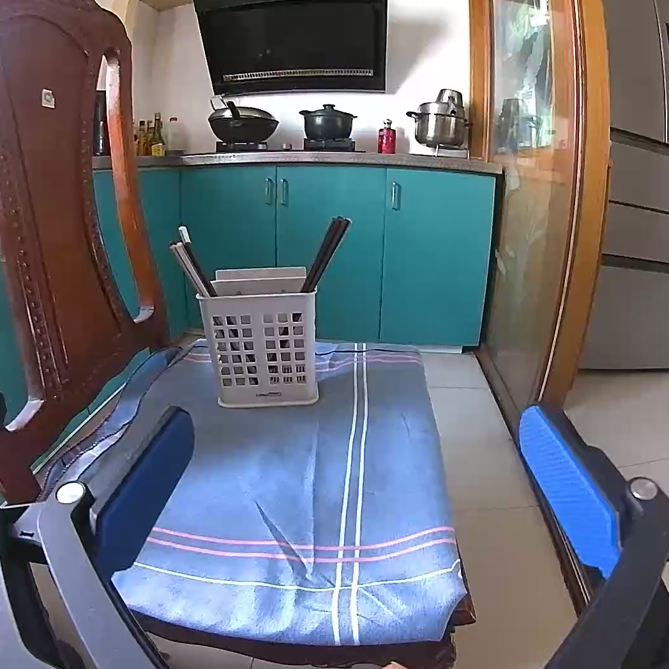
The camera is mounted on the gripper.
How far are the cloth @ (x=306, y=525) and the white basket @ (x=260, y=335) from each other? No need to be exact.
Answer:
I get 234 mm.
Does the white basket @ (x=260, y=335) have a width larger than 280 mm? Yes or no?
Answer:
No.
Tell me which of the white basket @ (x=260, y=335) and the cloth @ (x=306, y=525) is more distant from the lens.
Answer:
The white basket, it's more distant.
